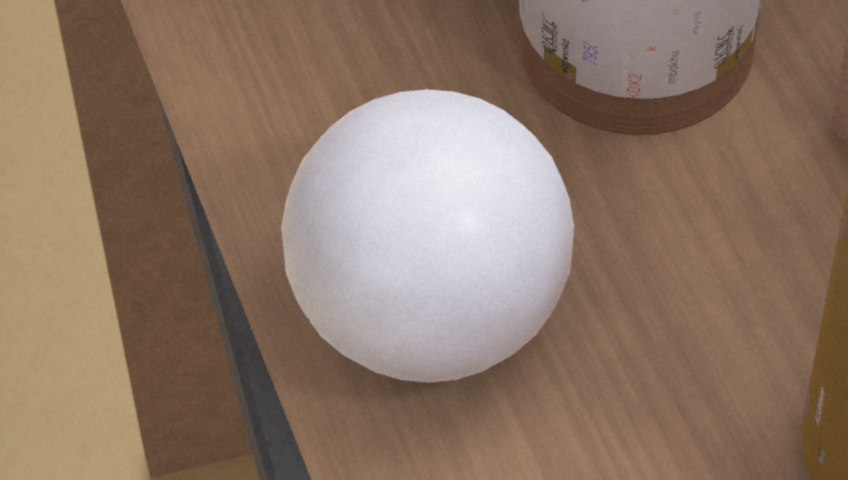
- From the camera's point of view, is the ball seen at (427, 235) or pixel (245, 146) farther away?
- From the camera's viewpoint, the farther of pixel (245, 146) and the ball seen at (427, 235) is pixel (245, 146).
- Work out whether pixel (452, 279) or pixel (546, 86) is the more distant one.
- Ranking pixel (452, 279) and pixel (546, 86) by depth, the farther comes out as pixel (546, 86).
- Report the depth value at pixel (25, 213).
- Pixel (25, 213) is at a depth of 1677 mm.
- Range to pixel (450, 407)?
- The depth of pixel (450, 407) is 622 mm.
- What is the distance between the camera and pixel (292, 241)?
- The distance between the lens and pixel (292, 241) is 596 mm.
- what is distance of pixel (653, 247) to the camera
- The camera is separated from pixel (653, 247) by 648 mm.
